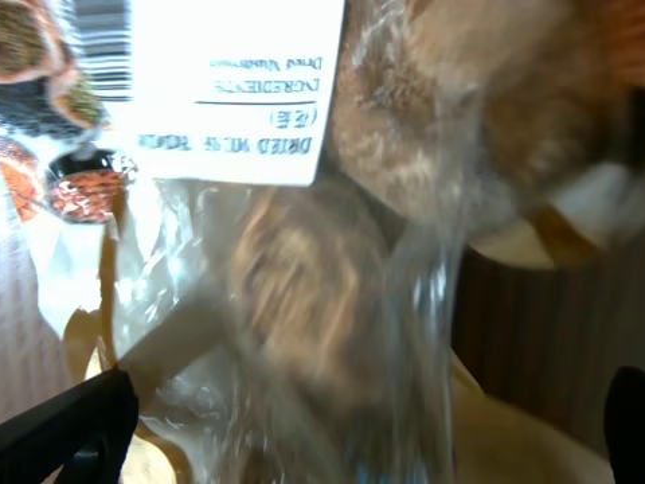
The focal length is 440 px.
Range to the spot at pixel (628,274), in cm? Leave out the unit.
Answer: 11.7
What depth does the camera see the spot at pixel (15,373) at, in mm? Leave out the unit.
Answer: 115
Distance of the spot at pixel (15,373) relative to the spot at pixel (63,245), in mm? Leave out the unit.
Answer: 54
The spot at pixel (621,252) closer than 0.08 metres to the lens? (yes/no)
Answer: No.
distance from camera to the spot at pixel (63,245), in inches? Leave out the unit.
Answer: 3.3
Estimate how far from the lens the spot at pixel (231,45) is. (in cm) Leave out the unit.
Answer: 6.4
